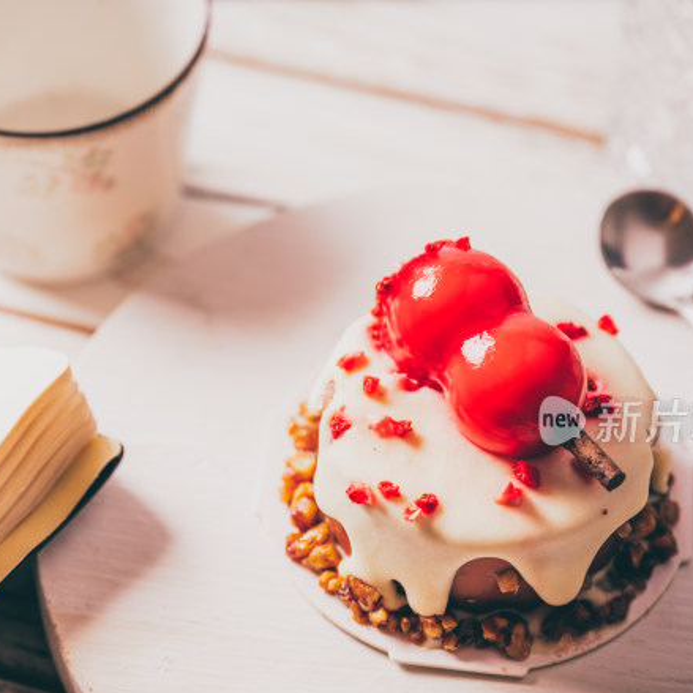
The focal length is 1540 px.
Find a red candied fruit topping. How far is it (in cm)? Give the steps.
Pixel: (475, 344)
Endpoints: (401, 267), (550, 447)
Apparent size = √((550 − 401)² + (447 − 267)²) = 234 px
Actual size ≈ 4.6 cm
Distance from the camera = focal length × actual size ÷ apparent size = 1540 × 4.6 ÷ 234 = 30.3 cm
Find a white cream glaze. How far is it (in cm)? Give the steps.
Pixel: (472, 479)
Endpoints: (314, 485), (649, 475)
Apparent size = √((649 − 314)² + (485 − 475)²) = 335 px
Actual size ≈ 6.8 cm
Distance from the camera = focal length × actual size ÷ apparent size = 1540 × 6.8 ÷ 335 = 31.3 cm
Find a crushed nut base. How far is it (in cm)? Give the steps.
Pixel: (463, 622)
Endpoints: (289, 537), (633, 597)
Apparent size = √((633 − 289)² + (597 − 537)²) = 349 px
Actual size ≈ 7.5 cm
Distance from the camera = focal length × actual size ÷ apparent size = 1540 × 7.5 ÷ 349 = 33.1 cm
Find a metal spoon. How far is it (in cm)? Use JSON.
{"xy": [676, 284], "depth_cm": 37.2}
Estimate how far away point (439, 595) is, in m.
0.317
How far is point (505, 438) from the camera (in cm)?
30.2
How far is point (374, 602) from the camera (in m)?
0.323
